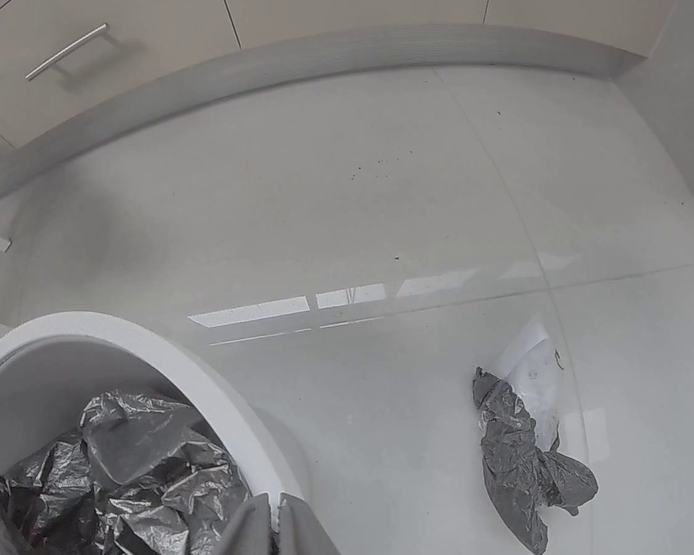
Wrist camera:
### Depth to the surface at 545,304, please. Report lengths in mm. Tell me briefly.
The depth of the surface at 545,304 is 375 mm.

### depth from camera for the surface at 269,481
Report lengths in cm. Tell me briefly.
Relative to the camera, the surface at 269,481 sits at a depth of 7.4 cm.

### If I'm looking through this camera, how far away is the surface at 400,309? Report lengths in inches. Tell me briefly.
The camera sees the surface at 400,309 at a depth of 14.5 in.

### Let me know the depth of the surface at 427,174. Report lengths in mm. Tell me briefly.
Along the camera's viewing axis, the surface at 427,174 is 445 mm out.

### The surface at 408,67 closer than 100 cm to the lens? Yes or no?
yes

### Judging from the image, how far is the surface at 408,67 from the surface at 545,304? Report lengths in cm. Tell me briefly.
Measured point to point, the surface at 408,67 and the surface at 545,304 are 46.9 cm apart.

